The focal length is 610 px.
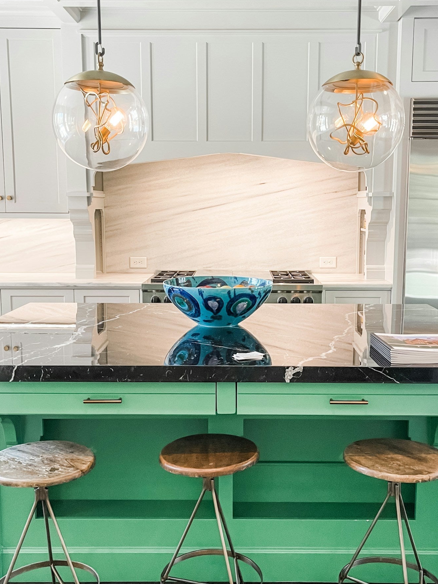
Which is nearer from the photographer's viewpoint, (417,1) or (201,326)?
(201,326)

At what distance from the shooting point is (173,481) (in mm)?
2246

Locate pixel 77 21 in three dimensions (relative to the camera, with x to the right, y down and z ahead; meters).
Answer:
(-0.92, -1.76, 3.93)

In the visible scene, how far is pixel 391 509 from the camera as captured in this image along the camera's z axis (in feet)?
7.22

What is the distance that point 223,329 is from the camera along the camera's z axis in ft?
7.41

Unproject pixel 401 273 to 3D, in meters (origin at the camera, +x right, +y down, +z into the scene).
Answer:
(1.19, -0.12, 3.92)

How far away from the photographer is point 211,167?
179 inches

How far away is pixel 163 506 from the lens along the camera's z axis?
2.23 m

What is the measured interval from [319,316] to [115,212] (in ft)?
7.95

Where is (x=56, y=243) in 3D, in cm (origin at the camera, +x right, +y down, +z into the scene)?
(-123, -36, 460)

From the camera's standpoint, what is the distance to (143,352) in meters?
1.97

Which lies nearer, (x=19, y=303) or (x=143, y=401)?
(x=143, y=401)

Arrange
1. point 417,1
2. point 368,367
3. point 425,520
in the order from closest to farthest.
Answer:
point 368,367, point 425,520, point 417,1

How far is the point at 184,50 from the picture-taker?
3.97 metres

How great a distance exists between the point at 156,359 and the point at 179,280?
707 mm

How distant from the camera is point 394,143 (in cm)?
211

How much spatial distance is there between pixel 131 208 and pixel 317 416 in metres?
2.86

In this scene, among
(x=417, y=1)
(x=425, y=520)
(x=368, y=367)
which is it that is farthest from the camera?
(x=417, y=1)

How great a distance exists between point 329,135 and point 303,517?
1360 millimetres

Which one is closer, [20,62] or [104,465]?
[104,465]

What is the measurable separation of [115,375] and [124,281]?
7.53ft

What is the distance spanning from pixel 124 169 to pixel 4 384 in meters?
2.75

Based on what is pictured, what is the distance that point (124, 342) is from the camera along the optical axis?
2.11 m
